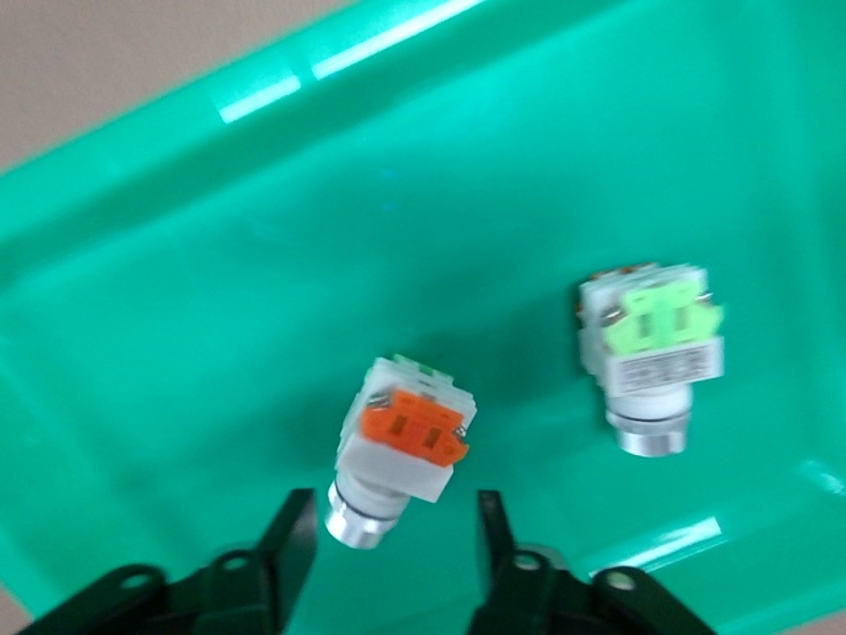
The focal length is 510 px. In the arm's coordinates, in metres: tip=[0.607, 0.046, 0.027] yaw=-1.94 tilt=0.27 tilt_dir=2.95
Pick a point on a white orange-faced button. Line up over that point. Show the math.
White orange-faced button: pixel (401, 442)
Spot straight below the gripper: (395, 510)
Error right in the picture: about 0.003 m
Error up in the picture: about 0.028 m
Picture right, in the arm's axes = (cos(yaw), sin(yaw)) = (cos(-1.94), sin(-1.94)) = (-0.361, -0.933)
Picture up, in the arm's axes = (-sin(yaw), cos(yaw)) = (0.933, -0.361)
Move = error right * picture right + error up * picture up = 0.003 * (-0.361, -0.933) + 0.028 * (0.933, -0.361) = (0.025, -0.013) m
Target = tip + move = (0.607, 0.046) + (0.025, -0.013) = (0.632, 0.033) m
Length of the move = sqrt(0.025^2 + (-0.013)^2) = 0.028 m
Already lined up (within 0.02 m)? 0.028 >= 0.02, so no
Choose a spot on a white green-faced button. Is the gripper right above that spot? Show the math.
White green-faced button: pixel (653, 345)
Spot straight below the gripper: (395, 510)
Error right in the picture: about 0.081 m
Error up in the picture: about 0.054 m
Picture right, in the arm's axes = (cos(yaw), sin(yaw)) = (cos(-1.94), sin(-1.94)) = (-0.361, -0.933)
Picture up, in the arm's axes = (-sin(yaw), cos(yaw)) = (0.933, -0.361)
Move = error right * picture right + error up * picture up = 0.081 * (-0.361, -0.933) + 0.054 * (0.933, -0.361) = (0.021, -0.095) m
Target = tip + move = (0.607, 0.046) + (0.021, -0.095) = (0.628, -0.049) m
Length of the move = sqrt(0.021^2 + (-0.095)^2) = 0.097 m
Lined up (within 0.02 m)? 0.097 >= 0.02, so no
